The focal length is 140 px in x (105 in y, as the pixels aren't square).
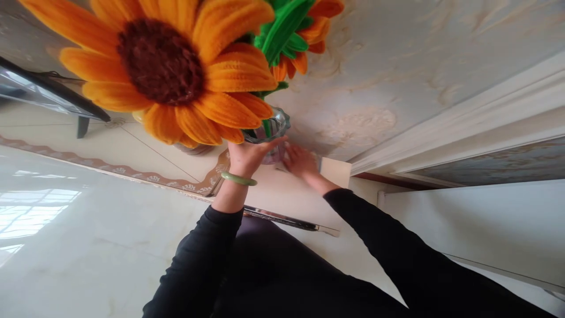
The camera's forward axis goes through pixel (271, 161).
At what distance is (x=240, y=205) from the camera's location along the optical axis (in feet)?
0.82

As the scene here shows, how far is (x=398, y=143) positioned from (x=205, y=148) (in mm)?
635

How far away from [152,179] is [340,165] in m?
0.58

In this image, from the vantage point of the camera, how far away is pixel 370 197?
2.768 ft

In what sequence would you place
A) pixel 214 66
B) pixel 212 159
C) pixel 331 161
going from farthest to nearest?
1. pixel 331 161
2. pixel 212 159
3. pixel 214 66

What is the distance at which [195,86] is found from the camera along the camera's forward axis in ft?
0.35

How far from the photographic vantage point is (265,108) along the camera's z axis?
0.433 ft

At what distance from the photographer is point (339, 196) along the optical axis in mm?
375

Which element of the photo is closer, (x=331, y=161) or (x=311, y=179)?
(x=311, y=179)

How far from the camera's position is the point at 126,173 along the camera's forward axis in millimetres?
331

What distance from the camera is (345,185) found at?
49.4cm

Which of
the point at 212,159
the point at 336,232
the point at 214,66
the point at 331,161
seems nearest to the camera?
the point at 214,66

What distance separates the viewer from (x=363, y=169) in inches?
28.04

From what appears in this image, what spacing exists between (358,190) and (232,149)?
0.90m

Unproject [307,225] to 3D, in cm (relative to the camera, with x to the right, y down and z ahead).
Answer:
(11.1, 26.3, 42.1)

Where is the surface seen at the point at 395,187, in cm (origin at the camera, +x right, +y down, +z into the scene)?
(82.5, 23.9, 91.0)

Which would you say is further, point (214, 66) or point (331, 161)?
point (331, 161)

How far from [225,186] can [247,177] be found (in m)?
0.04

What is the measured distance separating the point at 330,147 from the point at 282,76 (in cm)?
46.4

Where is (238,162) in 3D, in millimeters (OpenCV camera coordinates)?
(-54, 3, 229)

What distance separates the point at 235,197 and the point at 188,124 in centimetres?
16.6

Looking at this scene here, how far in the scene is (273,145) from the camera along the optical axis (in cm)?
23.2
